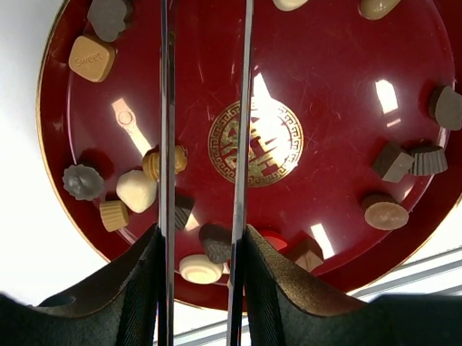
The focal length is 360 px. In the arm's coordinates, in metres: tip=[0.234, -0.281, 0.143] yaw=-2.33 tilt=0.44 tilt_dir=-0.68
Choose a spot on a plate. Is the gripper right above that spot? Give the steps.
Plate: pixel (346, 82)
Going straight down, the gripper lands at: (209, 142)
Gap right in the picture ≈ 0.092 m
Gap up in the picture ≈ 0.045 m
Picture right, in the arm's axes = (cos(yaw), sin(yaw)) = (cos(-2.33), sin(-2.33)) = (-0.688, -0.725)
Picture up, in the arm's axes = (-sin(yaw), cos(yaw)) = (0.725, -0.688)
Move = gap right × picture right + gap up × picture up = 0.092 × (-0.688, -0.725) + 0.045 × (0.725, -0.688) = (-0.031, -0.098) m
Goal = tip + move = (0.234, -0.281) + (-0.031, -0.098) = (0.203, -0.379) m
Length of the move = √((-0.031)² + (-0.098)²) = 0.103 m
Lined up (within 0.02 m)? 0.103 ≥ 0.02, so no
